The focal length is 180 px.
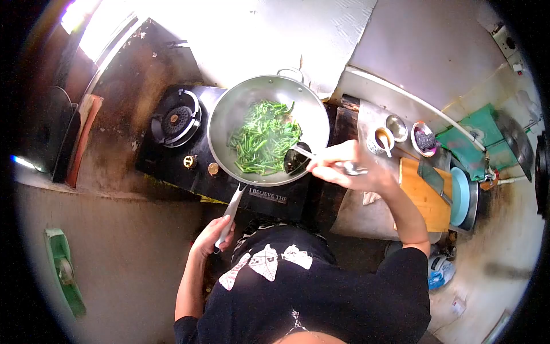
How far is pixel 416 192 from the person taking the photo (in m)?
0.550

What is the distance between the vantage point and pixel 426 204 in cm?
54.2

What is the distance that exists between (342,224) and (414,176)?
1.185 ft

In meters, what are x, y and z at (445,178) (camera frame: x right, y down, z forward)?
(0.777, 0.019, 0.561)

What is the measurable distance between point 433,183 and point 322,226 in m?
0.543

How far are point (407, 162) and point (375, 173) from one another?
49.1 centimetres

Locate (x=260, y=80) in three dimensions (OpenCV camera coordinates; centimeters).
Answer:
(-6.9, -30.3, 50.2)

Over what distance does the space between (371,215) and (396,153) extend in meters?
0.276

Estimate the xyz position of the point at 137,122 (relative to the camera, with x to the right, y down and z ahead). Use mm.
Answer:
(-640, -231, 556)

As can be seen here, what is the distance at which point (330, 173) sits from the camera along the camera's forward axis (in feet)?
0.851

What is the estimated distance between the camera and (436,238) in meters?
0.567

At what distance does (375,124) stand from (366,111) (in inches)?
2.57

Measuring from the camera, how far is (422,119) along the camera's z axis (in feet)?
1.875

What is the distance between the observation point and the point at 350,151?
239 mm

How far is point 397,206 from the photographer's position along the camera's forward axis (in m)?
0.255

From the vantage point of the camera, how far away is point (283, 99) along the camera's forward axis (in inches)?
22.65

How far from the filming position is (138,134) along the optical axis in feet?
1.928
